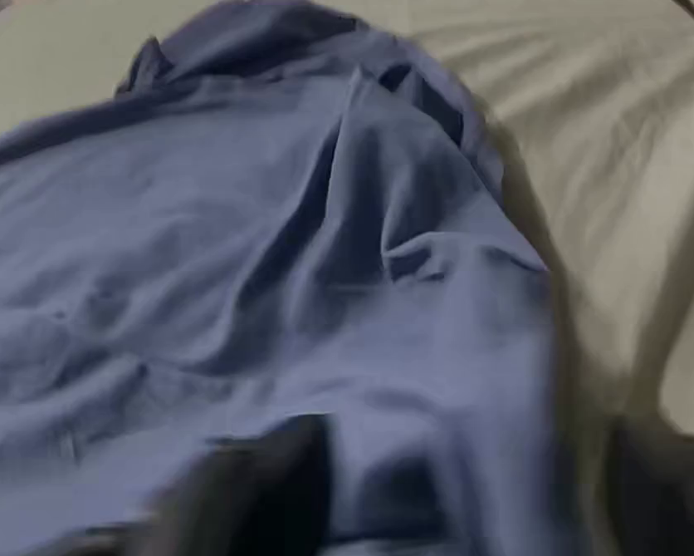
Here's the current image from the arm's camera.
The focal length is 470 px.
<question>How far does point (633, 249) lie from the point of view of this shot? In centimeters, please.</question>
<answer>The depth is 17.8 cm.</answer>
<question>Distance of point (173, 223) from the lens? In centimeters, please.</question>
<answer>Point (173, 223) sits about 24.1 cm away.</answer>
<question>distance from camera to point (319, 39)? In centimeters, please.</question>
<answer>Roughly 31.8 cm.</answer>
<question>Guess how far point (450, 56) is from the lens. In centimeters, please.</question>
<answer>Maybe 29.9 cm.</answer>
